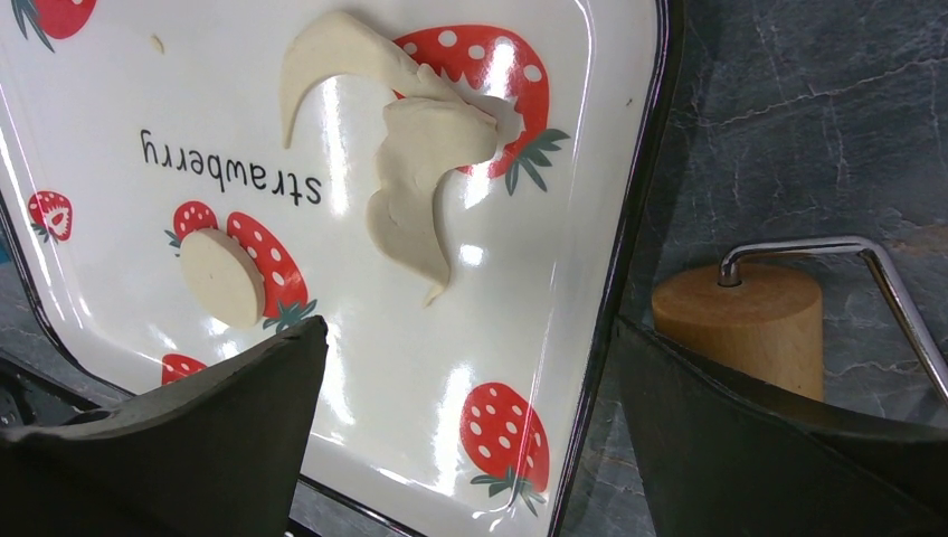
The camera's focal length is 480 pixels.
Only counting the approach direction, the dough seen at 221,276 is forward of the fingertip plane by 0.065 metres.
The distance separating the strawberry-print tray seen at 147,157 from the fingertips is 0.191 metres.
